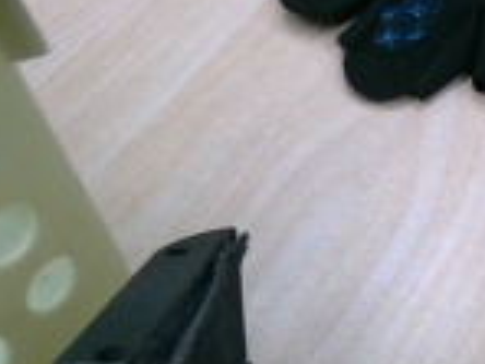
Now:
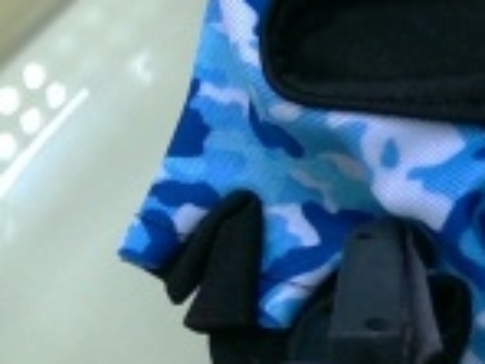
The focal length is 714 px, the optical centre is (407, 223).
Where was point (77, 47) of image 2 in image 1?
out of view
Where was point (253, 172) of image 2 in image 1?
out of view
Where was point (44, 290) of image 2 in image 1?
out of view
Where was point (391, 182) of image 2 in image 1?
out of view
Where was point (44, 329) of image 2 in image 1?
out of view
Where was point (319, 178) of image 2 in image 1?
out of view
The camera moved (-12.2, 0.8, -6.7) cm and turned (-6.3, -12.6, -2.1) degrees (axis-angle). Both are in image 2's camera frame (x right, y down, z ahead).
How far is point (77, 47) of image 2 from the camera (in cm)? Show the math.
Match in image 1: out of view, so can't triangulate
Depth ≈ 27.6 cm
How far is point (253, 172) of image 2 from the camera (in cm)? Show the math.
Match in image 1: out of view, so can't triangulate
Depth ≈ 10.6 cm
